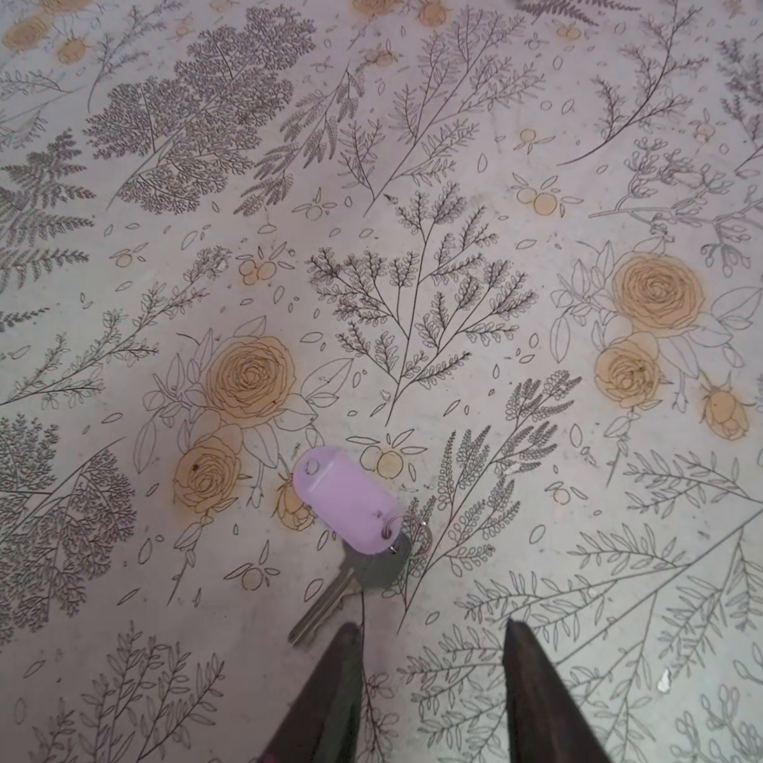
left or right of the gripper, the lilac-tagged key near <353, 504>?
Left
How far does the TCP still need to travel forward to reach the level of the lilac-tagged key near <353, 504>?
Approx. 70 mm
